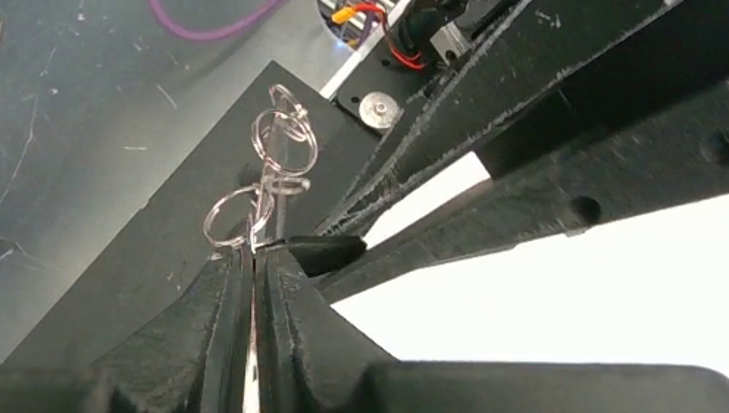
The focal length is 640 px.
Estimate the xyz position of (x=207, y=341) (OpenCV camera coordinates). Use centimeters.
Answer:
(-2.3, 2.0, 9.0)

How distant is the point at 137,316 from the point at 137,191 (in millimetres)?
87

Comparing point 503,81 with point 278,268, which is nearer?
point 278,268

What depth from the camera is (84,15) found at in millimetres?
454

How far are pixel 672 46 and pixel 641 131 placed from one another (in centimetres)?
1.8

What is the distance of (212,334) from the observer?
94 millimetres

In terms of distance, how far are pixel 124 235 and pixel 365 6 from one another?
246 mm

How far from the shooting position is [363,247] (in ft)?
0.581

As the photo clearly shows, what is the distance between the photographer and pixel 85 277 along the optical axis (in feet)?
1.321

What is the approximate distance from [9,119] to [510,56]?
0.394 m

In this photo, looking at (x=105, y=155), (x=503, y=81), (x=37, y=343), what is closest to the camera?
(x=503, y=81)

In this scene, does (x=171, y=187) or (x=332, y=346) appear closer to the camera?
(x=332, y=346)

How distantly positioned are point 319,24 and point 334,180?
0.129 m

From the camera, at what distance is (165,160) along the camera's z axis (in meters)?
0.438

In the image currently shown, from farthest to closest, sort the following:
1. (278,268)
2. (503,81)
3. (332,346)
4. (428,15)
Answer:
(428,15), (503,81), (278,268), (332,346)

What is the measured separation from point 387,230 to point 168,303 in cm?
27.4

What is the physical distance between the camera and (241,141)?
0.451 meters

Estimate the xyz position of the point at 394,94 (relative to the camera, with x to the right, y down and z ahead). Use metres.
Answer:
(0.021, -0.083, 0.482)

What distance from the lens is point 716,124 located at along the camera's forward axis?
13.3 cm

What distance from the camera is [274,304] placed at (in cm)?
10.8

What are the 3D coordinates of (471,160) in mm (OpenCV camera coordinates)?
(27, -12, 173)

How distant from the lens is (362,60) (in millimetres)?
485

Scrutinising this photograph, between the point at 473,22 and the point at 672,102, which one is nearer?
the point at 672,102
